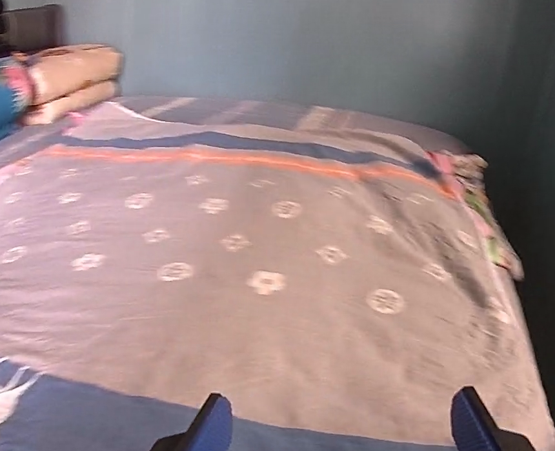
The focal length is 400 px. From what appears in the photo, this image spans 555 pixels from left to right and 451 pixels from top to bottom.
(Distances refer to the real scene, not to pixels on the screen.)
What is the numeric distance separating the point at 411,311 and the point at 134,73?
2039mm

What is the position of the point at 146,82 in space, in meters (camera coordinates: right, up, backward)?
(-0.727, 0.794, -1.989)

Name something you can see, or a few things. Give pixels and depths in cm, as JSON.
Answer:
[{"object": "bed", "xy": [238, 259], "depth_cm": 57.2}]

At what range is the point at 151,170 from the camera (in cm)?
84.5

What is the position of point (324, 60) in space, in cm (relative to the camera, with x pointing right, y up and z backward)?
(18.6, 75.0, -168.2)

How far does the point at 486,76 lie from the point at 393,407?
1.60 metres

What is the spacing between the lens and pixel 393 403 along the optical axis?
34.6 cm

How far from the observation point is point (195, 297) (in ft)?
1.62

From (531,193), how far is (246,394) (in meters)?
1.54

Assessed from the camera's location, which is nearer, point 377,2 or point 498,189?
point 377,2

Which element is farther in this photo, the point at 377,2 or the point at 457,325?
the point at 377,2

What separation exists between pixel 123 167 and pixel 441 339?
74.6cm

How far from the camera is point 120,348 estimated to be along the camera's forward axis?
406 mm

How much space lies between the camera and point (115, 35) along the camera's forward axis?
75.71 inches

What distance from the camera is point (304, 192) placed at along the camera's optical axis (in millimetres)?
746

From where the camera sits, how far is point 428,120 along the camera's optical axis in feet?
5.39

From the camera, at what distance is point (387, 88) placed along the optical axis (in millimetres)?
1642

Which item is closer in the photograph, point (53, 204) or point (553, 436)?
point (553, 436)
